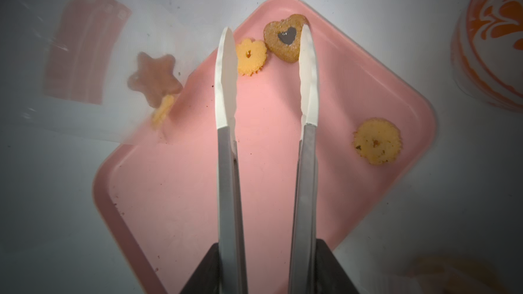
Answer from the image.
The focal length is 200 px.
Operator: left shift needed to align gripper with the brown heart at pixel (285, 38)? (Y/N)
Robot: N
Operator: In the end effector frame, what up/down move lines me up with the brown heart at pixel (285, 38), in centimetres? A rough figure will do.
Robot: 8 cm up
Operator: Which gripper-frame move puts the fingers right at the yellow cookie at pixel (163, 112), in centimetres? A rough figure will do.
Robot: 10 cm left, then 2 cm up, then 15 cm forward
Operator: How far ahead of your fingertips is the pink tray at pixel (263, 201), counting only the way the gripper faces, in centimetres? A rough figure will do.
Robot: around 9 cm
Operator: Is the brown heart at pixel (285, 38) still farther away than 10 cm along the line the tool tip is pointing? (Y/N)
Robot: Y
